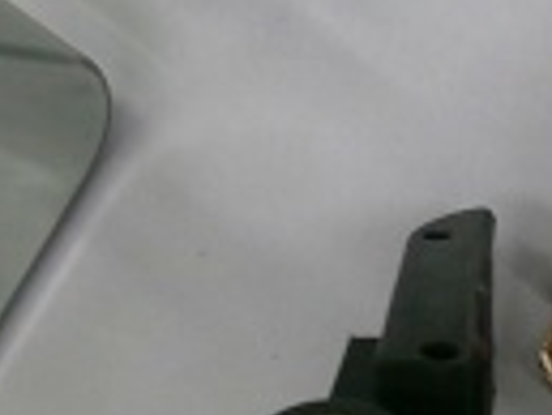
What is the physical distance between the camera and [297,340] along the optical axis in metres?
0.116

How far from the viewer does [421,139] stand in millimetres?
109

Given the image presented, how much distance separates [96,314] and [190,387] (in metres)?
0.015

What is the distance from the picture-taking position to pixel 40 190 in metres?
0.123

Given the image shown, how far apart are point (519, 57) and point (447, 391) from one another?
0.049 m

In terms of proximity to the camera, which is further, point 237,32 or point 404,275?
point 237,32

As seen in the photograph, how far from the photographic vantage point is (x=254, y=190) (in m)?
0.116

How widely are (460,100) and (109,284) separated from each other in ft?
0.161

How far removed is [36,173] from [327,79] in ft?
0.124

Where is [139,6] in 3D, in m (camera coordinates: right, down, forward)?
(-0.015, -0.023, 0.117)

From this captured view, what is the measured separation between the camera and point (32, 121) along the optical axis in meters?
0.122

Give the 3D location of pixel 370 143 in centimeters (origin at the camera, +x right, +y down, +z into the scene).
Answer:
(1.1, -0.8, 11.1)

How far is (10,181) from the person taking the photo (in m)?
0.124

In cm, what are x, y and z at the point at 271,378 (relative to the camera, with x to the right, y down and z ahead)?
(0.0, 2.1, 11.8)

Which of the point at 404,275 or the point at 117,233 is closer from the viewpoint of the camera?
the point at 404,275

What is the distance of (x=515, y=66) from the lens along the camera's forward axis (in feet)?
0.346

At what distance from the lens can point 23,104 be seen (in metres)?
0.123

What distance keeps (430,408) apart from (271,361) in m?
0.048

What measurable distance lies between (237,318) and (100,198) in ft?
0.072

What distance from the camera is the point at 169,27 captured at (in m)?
0.117
